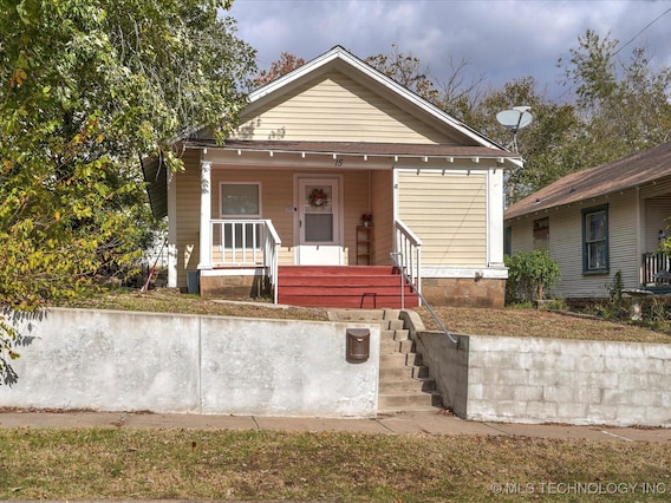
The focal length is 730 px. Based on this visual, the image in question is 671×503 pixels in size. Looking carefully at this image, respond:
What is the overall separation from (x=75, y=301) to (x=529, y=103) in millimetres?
28199

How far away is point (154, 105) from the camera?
10.7m

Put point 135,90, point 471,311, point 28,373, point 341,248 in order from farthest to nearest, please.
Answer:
point 341,248, point 471,311, point 135,90, point 28,373

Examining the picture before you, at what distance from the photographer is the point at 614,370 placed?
29.7ft

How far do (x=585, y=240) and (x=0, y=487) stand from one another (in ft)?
56.4

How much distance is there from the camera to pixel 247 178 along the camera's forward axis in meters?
15.1

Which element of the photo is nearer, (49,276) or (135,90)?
(49,276)

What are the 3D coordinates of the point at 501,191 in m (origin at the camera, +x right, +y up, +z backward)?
(3.29, 1.18, -14.59)

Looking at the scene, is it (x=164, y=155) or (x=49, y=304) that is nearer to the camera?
(x=49, y=304)

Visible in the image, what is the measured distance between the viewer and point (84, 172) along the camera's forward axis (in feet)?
26.6

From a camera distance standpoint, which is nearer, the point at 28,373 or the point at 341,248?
the point at 28,373

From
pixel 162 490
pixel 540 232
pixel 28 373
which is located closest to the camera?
pixel 162 490

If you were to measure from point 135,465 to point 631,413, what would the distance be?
20.1 ft

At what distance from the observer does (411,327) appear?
10.7 meters

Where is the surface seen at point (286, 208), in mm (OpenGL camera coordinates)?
(-1022, 899, -15263)

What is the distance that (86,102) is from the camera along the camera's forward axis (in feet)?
37.2

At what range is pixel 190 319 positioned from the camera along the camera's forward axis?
831 cm

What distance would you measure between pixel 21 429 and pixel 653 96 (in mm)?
34471

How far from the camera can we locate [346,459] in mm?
6435

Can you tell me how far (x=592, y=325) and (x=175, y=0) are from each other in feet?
27.7

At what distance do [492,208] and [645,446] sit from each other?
24.4 feet

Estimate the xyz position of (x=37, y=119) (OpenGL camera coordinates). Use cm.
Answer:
(-385, 170, -942)

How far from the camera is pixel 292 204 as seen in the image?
15311 mm
